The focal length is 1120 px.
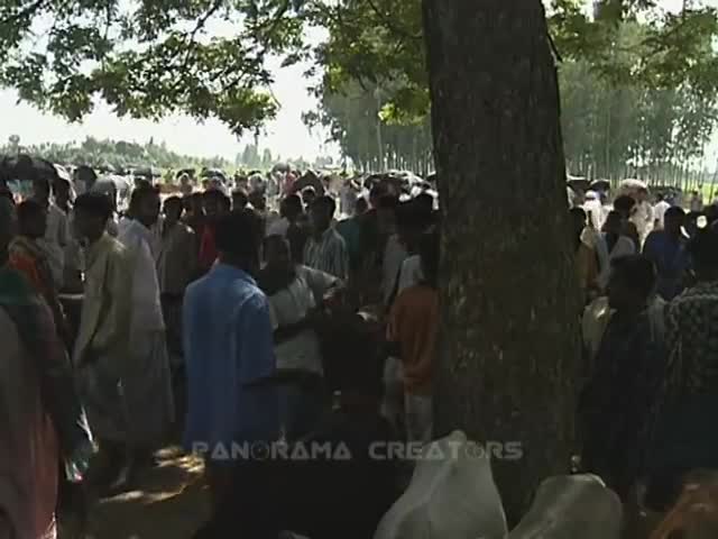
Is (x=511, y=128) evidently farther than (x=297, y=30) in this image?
No

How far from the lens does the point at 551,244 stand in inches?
174

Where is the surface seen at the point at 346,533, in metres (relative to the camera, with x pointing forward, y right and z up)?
(3.47, -0.04, -0.82)

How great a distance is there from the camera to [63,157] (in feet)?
162

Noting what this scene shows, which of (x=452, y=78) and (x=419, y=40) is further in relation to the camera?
(x=419, y=40)

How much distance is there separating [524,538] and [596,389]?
131 centimetres

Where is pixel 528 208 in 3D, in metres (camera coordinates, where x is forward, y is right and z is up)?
(4.38, 0.66, 0.24)

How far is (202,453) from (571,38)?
29.2ft

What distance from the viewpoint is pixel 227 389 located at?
439 cm

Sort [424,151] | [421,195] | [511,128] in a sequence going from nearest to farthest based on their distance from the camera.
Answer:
[511,128] < [421,195] < [424,151]

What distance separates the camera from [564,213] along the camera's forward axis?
4520 millimetres

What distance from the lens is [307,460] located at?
3389 mm

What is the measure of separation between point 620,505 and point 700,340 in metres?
0.77

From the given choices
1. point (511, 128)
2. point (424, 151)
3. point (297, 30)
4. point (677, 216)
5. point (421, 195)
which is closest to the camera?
point (511, 128)

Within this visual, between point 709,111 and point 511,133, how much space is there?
37521mm

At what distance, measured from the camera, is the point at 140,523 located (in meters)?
6.12

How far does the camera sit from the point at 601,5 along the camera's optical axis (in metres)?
10.5

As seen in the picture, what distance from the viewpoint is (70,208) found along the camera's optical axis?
382 inches

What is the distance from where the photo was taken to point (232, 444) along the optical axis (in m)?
4.43

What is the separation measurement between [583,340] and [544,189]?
154 centimetres

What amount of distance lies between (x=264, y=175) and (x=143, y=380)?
2915 centimetres

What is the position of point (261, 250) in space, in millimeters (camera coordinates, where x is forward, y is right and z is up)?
(5523, -479, 91)
